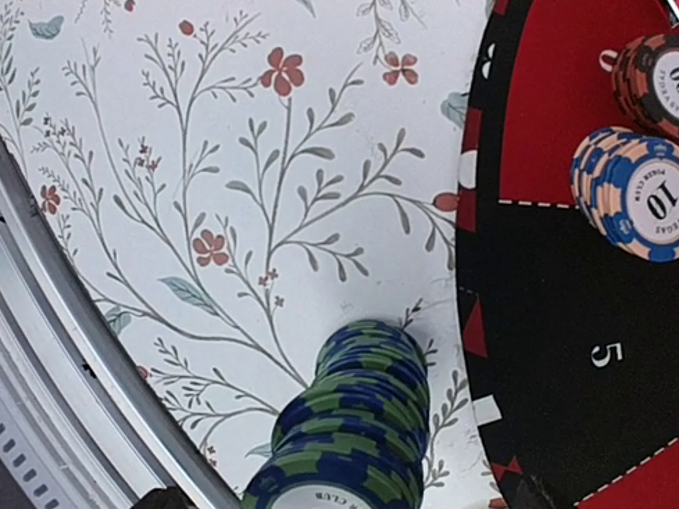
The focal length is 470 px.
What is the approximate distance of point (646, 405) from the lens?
0.536 ft

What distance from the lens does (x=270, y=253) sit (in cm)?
18.5

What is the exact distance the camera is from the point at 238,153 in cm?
18.3

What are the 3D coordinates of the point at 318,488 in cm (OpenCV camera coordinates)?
(-0.4, 5.0, 9.3)

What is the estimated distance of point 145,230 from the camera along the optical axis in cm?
19.3

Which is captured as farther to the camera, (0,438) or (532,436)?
(0,438)

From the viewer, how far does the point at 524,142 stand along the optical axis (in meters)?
0.16

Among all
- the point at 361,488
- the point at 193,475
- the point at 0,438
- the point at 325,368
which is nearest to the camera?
the point at 361,488

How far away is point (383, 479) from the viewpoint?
0.299 feet

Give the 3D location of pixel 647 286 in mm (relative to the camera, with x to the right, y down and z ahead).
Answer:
(122, 12, 160)

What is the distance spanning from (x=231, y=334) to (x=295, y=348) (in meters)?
0.03

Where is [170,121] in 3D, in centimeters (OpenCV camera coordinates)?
(-7.1, -5.7, 18.7)

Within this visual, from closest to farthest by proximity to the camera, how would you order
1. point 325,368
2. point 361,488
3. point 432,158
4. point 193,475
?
point 361,488
point 325,368
point 432,158
point 193,475

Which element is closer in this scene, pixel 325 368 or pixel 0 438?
pixel 325 368

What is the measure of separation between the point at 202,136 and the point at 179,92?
0.02 meters

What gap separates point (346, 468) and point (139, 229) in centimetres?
14.6

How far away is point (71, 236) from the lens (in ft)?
0.66

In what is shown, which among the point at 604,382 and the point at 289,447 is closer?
the point at 289,447

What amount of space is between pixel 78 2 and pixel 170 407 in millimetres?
203

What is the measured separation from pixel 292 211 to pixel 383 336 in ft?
0.20

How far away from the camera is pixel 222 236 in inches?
7.38

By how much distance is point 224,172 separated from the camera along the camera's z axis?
18.5cm

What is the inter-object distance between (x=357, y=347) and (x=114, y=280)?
119mm
